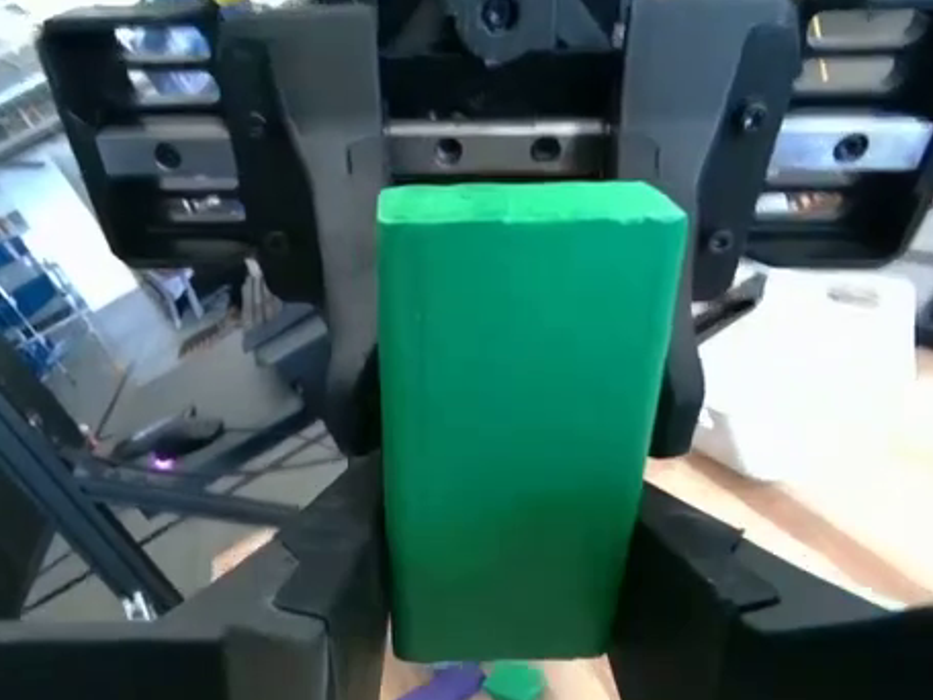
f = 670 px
To grasp the green block located at (528, 271), the gripper must open about 1.2 inches.
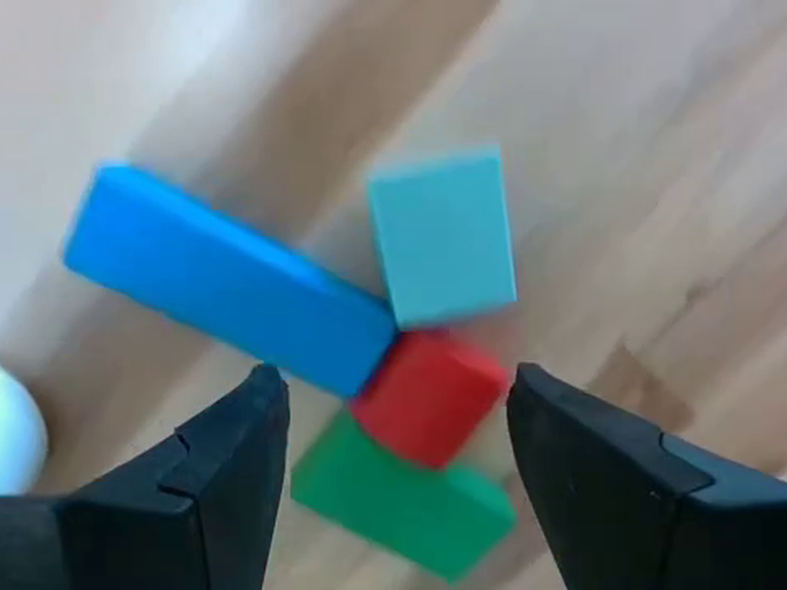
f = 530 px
To grasp the blue block located at (154, 246), the gripper must open about 1.0 inches.
